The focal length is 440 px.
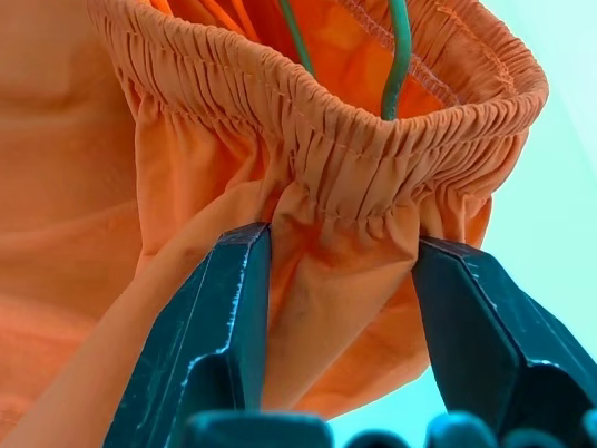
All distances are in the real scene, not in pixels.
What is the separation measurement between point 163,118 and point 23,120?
0.308 feet

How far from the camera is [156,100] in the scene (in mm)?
122

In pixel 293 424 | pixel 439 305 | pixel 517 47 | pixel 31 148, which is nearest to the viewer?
pixel 293 424

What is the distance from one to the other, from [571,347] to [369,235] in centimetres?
4.4

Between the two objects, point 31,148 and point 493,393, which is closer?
point 493,393

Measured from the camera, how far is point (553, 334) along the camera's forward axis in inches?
2.47

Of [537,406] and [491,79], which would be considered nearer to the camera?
[537,406]

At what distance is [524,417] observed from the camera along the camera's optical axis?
63 millimetres

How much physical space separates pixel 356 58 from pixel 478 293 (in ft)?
0.366

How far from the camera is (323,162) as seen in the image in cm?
8.6

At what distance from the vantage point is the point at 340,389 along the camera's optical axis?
0.407 feet

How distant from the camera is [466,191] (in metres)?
0.100

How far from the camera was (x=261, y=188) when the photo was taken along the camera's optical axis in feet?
0.352

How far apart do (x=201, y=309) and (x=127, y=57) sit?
0.261 ft

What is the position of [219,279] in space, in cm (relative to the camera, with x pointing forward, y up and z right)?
(7.3, -0.9, -1.3)

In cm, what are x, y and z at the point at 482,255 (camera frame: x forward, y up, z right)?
(7.9, -0.6, 3.4)

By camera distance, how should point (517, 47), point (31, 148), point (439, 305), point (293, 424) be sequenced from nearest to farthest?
point (293, 424), point (439, 305), point (517, 47), point (31, 148)

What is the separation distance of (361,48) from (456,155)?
8.1 cm

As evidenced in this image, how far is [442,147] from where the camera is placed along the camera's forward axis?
0.278 feet

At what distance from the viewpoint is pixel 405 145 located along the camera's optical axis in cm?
8.0

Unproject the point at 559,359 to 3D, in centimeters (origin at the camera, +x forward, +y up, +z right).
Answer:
(5.9, -1.9, 3.6)

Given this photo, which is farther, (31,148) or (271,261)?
(31,148)
